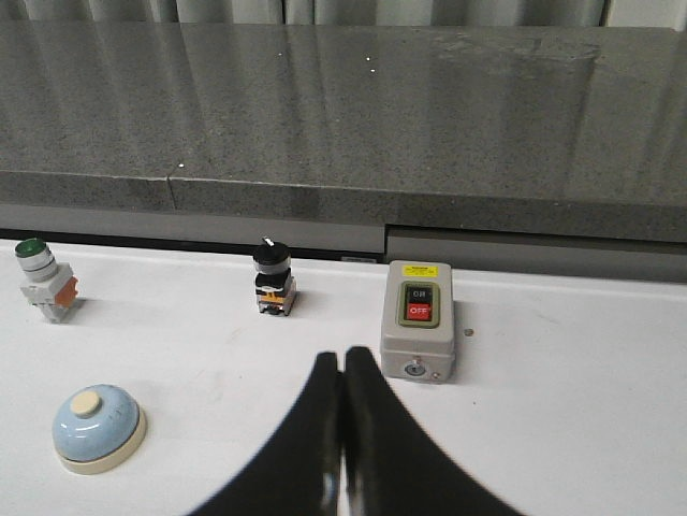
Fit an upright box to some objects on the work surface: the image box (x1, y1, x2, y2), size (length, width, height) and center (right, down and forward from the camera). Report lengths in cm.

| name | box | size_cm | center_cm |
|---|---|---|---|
| light blue round button | [53, 385, 140, 462] | [5.6, 4.3, 4.3] | [-17.7, 12.4, 38.9] |

